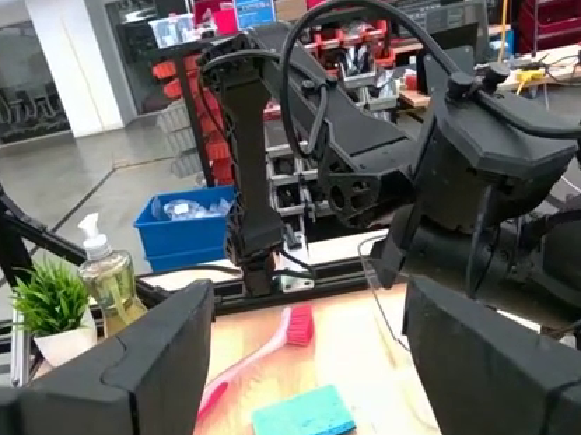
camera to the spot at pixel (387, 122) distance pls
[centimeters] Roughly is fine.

37

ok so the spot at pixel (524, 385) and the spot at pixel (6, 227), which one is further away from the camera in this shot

spot at pixel (6, 227)

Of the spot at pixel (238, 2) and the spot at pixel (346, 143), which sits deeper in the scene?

spot at pixel (238, 2)

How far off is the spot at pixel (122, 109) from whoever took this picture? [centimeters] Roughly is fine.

551

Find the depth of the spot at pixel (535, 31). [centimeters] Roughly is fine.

462

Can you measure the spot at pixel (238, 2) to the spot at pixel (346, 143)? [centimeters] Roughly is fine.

200

